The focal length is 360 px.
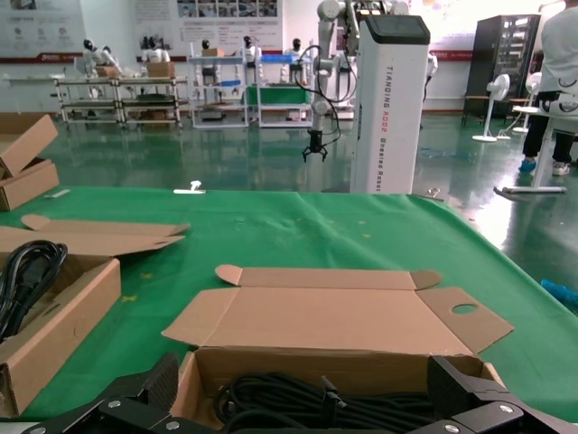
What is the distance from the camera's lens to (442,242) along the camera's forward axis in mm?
589

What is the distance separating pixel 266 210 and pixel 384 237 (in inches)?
9.51

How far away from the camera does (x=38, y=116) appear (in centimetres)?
81.3

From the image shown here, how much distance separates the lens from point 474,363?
0.920 ft

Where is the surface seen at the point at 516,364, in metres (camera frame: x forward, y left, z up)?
(0.337, -0.217, -0.141)

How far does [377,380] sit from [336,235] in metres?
0.33

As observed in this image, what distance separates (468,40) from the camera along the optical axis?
19.665 ft

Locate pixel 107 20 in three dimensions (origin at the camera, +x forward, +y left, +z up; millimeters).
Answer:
(6124, 3203, 3475)

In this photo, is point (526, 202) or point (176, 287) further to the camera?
point (526, 202)

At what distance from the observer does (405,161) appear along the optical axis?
5.451ft

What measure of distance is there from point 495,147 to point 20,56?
303.45 inches

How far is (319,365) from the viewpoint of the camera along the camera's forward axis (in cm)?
29.2

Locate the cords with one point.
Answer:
(315,402)

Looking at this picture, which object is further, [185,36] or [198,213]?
[185,36]

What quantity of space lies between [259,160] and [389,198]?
3420 millimetres

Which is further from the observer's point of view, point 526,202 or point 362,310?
point 526,202

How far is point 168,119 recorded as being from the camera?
5.98 m

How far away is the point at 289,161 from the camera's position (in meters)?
4.05
